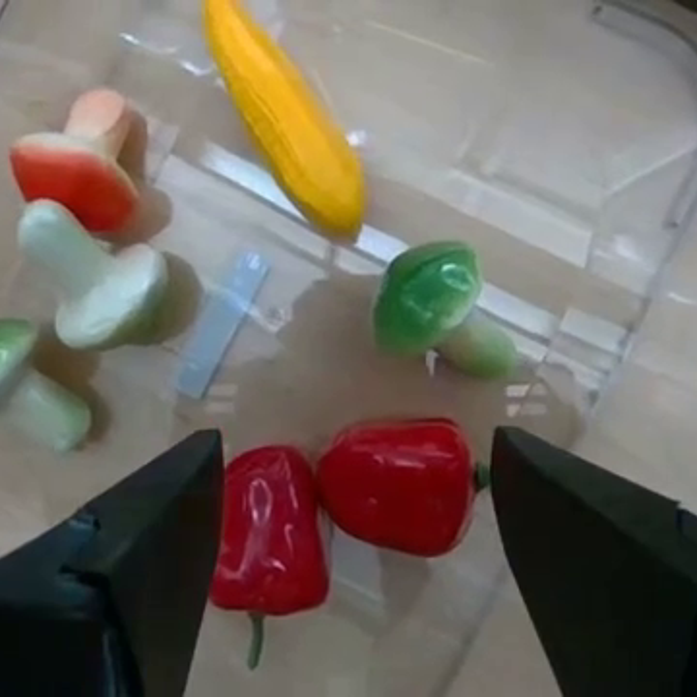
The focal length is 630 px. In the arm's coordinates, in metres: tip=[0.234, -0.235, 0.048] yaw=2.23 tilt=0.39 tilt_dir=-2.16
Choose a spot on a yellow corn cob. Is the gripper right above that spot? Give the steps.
Yellow corn cob: at (287, 113)
Spot straight below the gripper: (367, 436)
Error right in the image ≈ -0.018 m
Error up in the image ≈ 0.072 m
Image right, in the arm's axes = (cos(yaw), sin(yaw)) = (cos(2.23), sin(2.23)) = (-0.612, 0.790)
Image up, in the arm's axes = (-sin(yaw), cos(yaw)) = (-0.790, -0.612)
Move = error right × image right + error up × image up = -0.018 × (-0.612, 0.790) + 0.072 × (-0.790, -0.612) = (-0.046, -0.058) m
Goal = tip + move = (0.234, -0.235) + (-0.046, -0.058) = (0.188, -0.293) m
Length of the move = √((-0.046)² + (-0.058)²) = 0.074 m
Lined up (within 0.02 m)? 0.074 ≥ 0.02, so no
